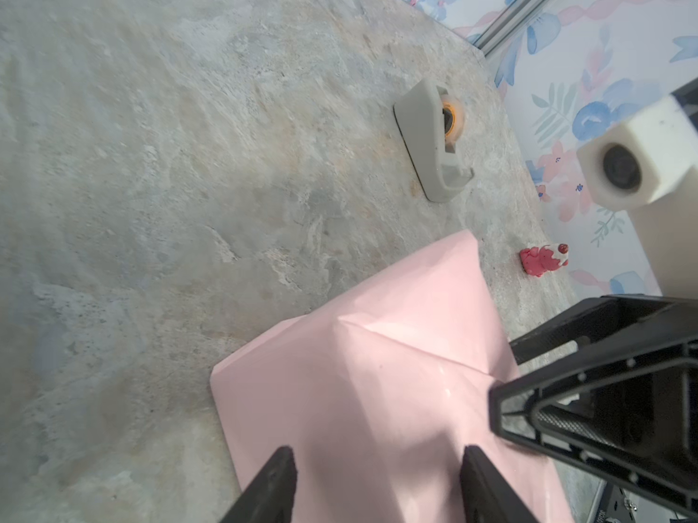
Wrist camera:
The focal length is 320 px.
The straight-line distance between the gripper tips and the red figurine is 0.440 metres.
